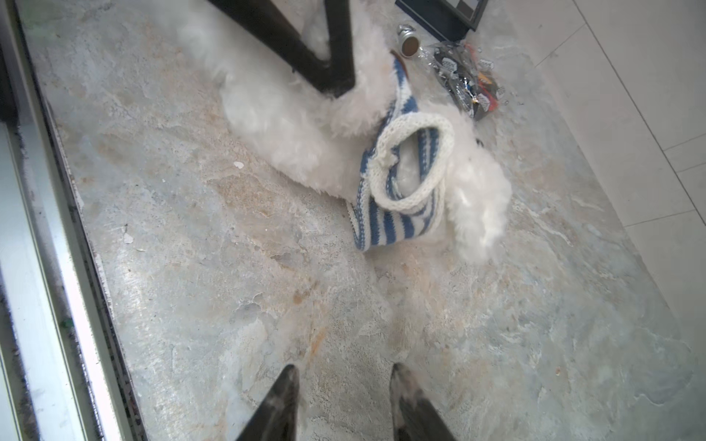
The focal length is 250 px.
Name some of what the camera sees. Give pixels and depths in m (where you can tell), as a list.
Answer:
- teddy bear (282, 126)
- floor (213, 275): 0.220 m
- striped shirt (397, 225): 0.173 m

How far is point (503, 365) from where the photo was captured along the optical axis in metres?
0.291

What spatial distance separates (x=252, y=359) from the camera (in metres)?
0.213

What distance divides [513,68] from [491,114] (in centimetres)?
13.4

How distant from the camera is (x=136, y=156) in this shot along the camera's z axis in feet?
0.734

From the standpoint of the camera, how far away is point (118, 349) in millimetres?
189

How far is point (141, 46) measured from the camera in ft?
0.816

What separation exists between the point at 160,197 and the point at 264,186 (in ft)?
0.296

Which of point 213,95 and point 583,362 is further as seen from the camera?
point 583,362

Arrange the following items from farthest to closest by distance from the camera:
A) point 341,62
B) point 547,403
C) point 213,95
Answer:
point 547,403, point 213,95, point 341,62

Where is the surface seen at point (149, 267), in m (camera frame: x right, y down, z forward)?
(-0.158, 0.023, 0.207)

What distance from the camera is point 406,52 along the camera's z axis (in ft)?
1.165

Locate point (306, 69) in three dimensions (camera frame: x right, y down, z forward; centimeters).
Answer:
(-1.5, -7.2, 11.4)

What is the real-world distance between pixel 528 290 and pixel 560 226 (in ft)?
0.437

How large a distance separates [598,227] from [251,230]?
21.48 inches

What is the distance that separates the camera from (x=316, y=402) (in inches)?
8.68

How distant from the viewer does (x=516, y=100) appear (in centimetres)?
42.6

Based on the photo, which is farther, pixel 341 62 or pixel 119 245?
pixel 119 245
